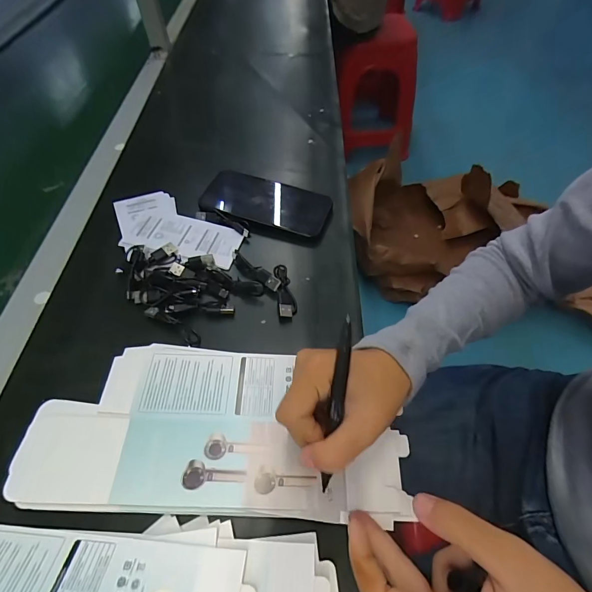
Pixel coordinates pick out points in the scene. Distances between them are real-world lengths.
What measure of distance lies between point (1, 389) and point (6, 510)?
100mm

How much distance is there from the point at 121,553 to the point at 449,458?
13.60 inches

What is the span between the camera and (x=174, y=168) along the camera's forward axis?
1.764 ft

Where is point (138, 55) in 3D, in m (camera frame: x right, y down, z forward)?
(-0.314, -0.479, 0.727)

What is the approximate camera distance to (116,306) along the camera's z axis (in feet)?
1.138

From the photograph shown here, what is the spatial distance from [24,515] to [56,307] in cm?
17.8

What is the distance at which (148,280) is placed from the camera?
1.178 ft

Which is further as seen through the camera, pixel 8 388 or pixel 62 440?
pixel 8 388

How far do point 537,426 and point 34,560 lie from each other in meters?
0.439

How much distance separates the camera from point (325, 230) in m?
0.417

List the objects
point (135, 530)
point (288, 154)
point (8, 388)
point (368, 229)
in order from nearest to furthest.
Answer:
point (135, 530)
point (8, 388)
point (288, 154)
point (368, 229)

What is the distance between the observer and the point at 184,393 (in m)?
0.293

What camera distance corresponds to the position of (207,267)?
1.234 ft

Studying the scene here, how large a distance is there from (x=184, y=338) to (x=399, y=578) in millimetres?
233

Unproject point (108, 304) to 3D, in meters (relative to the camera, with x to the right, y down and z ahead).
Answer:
(-0.179, 0.008, 0.347)

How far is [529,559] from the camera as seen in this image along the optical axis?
0.588 ft

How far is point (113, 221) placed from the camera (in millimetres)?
410

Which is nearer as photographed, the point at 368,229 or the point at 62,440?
the point at 62,440

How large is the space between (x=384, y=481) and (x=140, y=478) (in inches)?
6.82

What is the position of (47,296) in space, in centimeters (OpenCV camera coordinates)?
(-24.6, 0.1, 36.2)

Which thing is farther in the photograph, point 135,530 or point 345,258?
point 345,258

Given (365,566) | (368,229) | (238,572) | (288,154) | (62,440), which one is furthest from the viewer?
(368,229)

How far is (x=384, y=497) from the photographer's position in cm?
25.5
